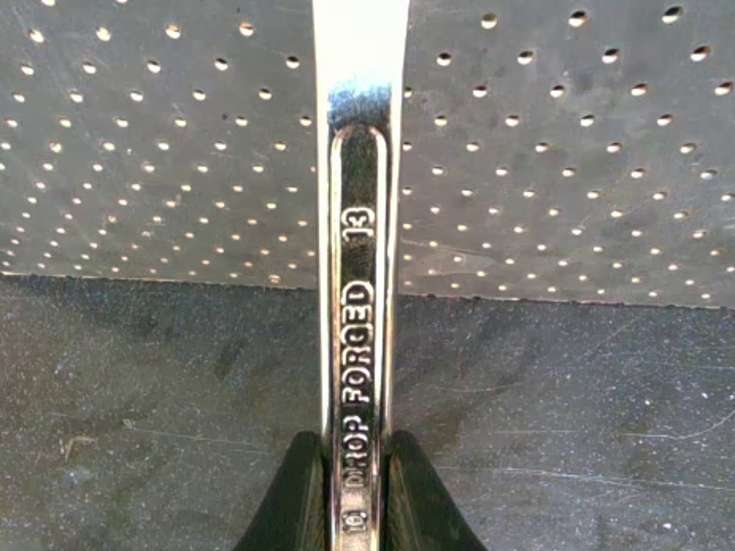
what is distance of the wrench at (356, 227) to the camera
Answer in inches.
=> The wrench at (356, 227) sits about 3.0 in away.
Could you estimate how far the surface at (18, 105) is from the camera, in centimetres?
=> It's 20.7 cm away.
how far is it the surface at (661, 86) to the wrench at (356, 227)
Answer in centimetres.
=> Just about 15.1 cm.
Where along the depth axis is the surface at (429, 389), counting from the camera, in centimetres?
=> About 28.2 cm from the camera.
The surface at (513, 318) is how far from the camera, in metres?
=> Looks like 0.297 m.
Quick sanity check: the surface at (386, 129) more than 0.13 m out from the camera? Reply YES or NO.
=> NO
